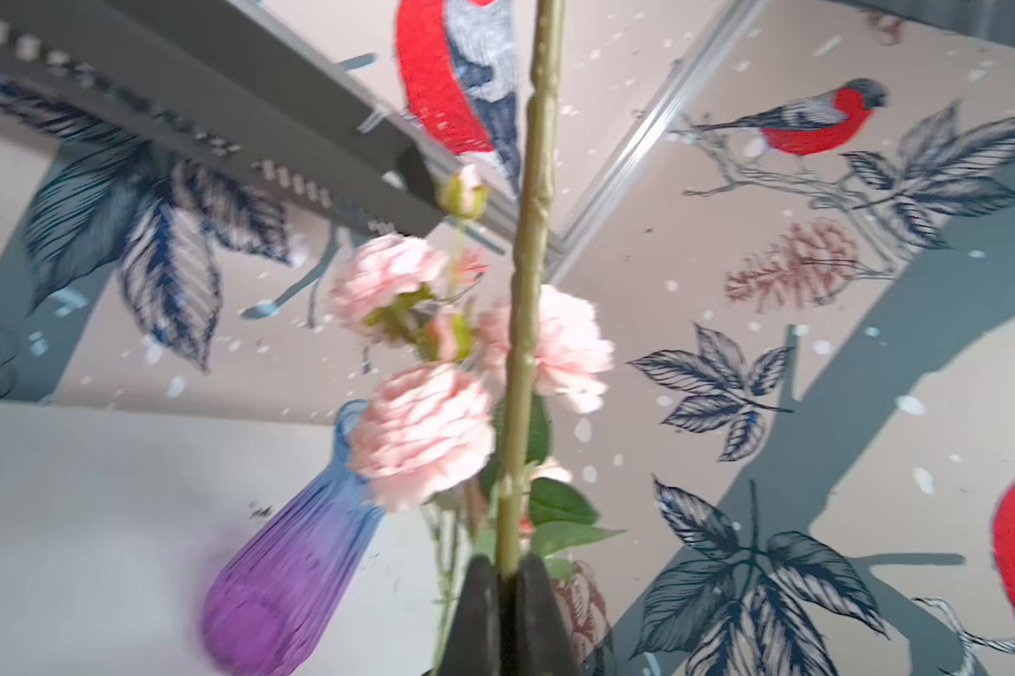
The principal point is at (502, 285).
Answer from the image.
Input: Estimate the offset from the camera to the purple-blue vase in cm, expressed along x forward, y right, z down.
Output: [43.6, -18.5, 24.2]
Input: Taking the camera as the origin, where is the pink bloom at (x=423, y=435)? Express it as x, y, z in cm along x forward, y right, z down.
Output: [23.8, -3.5, 6.6]
